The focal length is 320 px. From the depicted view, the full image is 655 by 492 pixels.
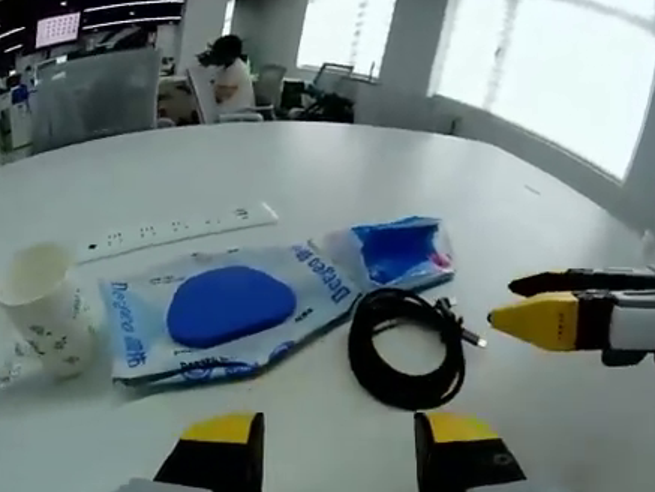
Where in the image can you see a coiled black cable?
(405, 347)

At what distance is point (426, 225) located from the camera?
1.207ft

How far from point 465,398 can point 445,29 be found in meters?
2.895

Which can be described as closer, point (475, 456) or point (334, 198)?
point (475, 456)

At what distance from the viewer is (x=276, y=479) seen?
153 millimetres

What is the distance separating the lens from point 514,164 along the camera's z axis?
109.4cm

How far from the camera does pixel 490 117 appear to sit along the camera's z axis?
6.696ft

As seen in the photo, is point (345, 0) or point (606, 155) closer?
point (606, 155)

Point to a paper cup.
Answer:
[39, 305]

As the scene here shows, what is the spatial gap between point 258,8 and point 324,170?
19.148 ft

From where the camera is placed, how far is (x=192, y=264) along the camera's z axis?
0.930ft

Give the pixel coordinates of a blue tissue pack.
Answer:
(399, 252)

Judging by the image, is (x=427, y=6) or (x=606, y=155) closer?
(x=606, y=155)

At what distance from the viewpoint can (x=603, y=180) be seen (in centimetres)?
139.2

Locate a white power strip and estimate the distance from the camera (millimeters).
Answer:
(174, 227), 366 millimeters

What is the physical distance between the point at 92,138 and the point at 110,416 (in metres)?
0.938

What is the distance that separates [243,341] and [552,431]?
0.886 ft

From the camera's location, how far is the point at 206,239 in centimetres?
35.4

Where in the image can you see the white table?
(339,170)

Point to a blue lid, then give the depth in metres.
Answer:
(219, 312), 0.243 metres

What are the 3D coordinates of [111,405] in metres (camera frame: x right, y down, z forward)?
(-0.158, 0.109, 0.168)

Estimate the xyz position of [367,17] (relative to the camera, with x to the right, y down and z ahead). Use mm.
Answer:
(385, -2537, 2843)

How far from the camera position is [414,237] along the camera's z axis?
361 mm
